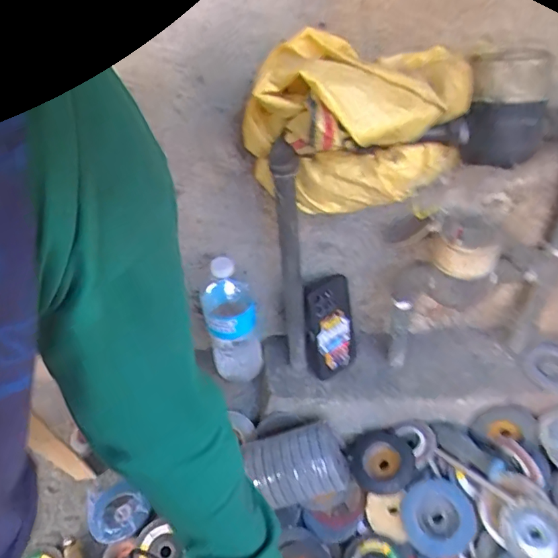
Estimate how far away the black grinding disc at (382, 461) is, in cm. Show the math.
Endpoints: (349, 461), (415, 461)
Physical size ≈ 9.8 cm
Size in pixels = 415 - 349 = 66 px
Focal length ≈ 480 px
Depth = focal length * physical size / size in pixels = 480 * 9.8 / 66 = 71.3 cm
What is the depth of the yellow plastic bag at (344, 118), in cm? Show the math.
Endpoints: (244, 108), (469, 108)
Physical size ≈ 24.8 cm
Size in pixels = 469 - 244 = 225 px
Depth = focal length * physical size / size in pixels = 480 * 24.8 / 225 = 52.9 cm
